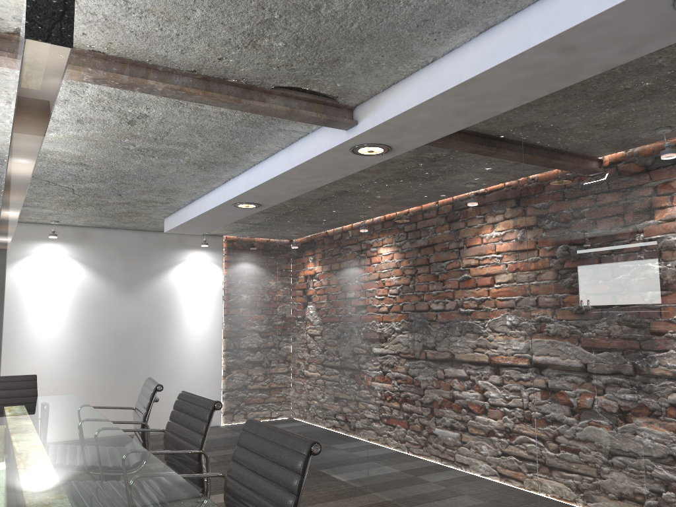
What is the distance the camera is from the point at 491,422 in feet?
10.2

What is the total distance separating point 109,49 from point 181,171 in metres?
1.78

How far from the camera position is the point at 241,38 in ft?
6.71

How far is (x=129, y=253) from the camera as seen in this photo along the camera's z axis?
625 cm

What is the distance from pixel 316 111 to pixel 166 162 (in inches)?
54.7

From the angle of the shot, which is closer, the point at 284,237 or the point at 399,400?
the point at 399,400

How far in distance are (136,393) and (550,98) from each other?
16.9ft

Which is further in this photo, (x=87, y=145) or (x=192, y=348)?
(x=192, y=348)

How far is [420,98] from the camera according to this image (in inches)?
90.7

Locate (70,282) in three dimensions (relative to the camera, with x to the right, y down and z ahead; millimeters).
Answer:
(-2701, 297, 5922)

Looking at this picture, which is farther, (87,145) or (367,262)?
(367,262)

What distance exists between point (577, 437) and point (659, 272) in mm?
832

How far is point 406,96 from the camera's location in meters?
2.38

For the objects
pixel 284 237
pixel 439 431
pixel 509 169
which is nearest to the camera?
pixel 509 169

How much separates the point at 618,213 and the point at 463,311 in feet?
3.49

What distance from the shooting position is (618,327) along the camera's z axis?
98.6 inches

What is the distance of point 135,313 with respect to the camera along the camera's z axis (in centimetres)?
621

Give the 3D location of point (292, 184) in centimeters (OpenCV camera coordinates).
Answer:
(-28, -43, 366)

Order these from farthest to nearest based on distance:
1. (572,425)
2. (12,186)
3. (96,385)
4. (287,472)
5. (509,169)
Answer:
1. (96,385)
2. (509,169)
3. (572,425)
4. (12,186)
5. (287,472)

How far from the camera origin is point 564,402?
272 cm

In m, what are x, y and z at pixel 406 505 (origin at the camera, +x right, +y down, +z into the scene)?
(0.43, 1.58, 3.67)

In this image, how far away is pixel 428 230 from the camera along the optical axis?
3620 mm

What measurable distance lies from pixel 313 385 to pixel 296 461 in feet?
10.5
